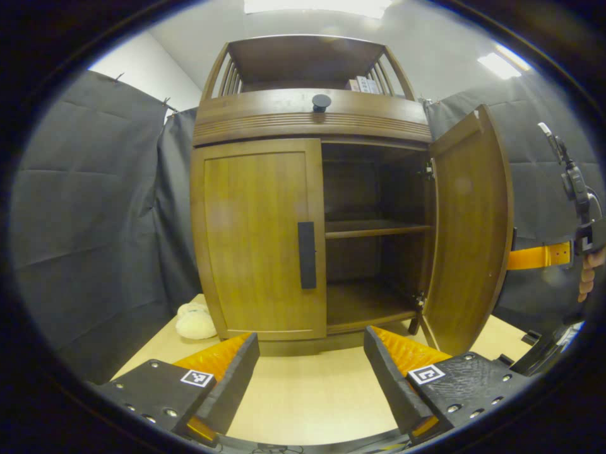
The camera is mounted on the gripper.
Input: Which is further into the scene, the spot at column 165, row 276 or the spot at column 271, row 210?
Output: The spot at column 165, row 276
Input: What depth does the camera see the shoe cabinet at column 313, row 120 at?
Output: 40.4 centimetres
Input: Give the 3D distance separating the shoe cabinet at column 313, row 120 and the spot at column 368, row 137.
Output: 14.0 centimetres
Input: Please tell me the depth of the spot at column 184, row 185 as seen from the camera.
Output: 113.5 centimetres
Input: The long vertical handle at column 307, row 255 — depth?
Output: 43.3 centimetres
